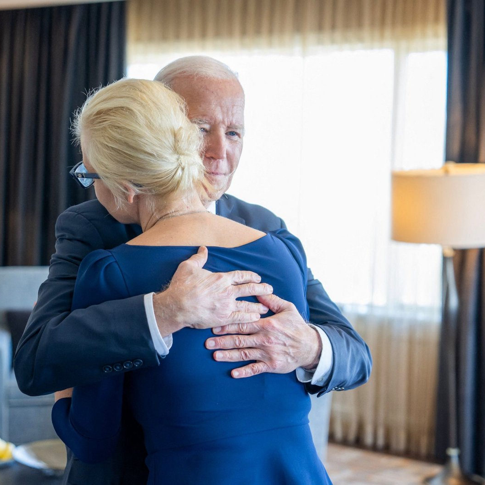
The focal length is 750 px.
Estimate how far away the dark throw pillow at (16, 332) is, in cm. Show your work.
Endpoints: (30, 311), (12, 364)
Physical size ≈ 34.8 cm
Size in the image = √((30 − 12)² + (364 − 311)²) = 56 px
Depth = focal length × physical size / size in the image = 750 × 34.8 / 56 = 466.1 cm
